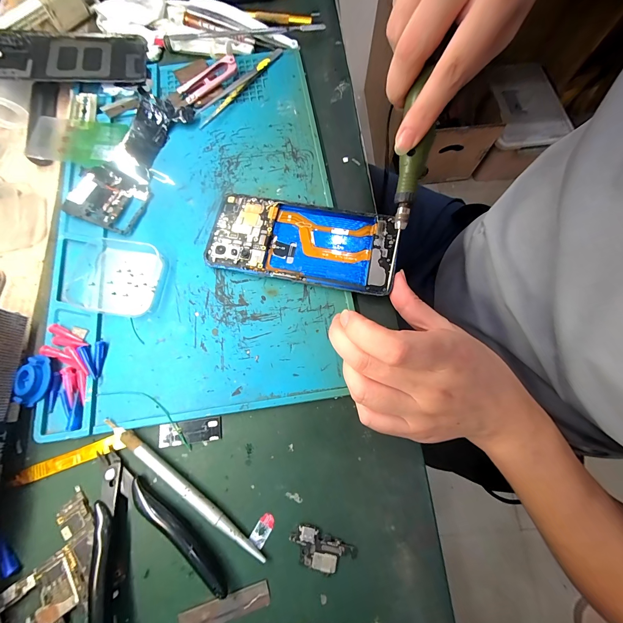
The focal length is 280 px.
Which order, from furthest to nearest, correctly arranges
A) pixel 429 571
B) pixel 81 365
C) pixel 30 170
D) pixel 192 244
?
1. pixel 30 170
2. pixel 192 244
3. pixel 81 365
4. pixel 429 571

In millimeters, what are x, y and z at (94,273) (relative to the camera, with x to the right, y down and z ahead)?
(-184, -32, 237)

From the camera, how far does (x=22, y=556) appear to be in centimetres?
18.5

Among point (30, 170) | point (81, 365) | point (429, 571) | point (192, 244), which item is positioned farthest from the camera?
point (30, 170)

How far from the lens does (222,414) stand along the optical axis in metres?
0.208

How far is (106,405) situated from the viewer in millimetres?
211

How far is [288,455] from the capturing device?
0.664 feet

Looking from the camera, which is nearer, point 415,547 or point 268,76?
point 415,547

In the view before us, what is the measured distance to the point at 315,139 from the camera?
28.0 centimetres

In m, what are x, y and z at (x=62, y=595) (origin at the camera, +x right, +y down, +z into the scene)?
(-0.156, 0.179, 0.176)

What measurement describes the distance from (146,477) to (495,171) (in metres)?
1.369

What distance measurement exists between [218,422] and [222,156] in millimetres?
246

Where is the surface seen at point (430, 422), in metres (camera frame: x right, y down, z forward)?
(0.076, 0.071, 0.179)

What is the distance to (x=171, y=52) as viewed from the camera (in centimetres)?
31.9

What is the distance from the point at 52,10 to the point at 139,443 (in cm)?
46.9

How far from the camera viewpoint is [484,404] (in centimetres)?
18.3

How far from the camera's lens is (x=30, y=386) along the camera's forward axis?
0.208 meters

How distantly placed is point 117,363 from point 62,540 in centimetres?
11.7

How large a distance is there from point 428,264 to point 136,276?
0.425 m

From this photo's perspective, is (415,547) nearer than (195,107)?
Yes

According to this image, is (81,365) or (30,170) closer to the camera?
(81,365)

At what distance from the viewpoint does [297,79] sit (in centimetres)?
30.4

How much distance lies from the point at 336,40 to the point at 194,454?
0.444 meters
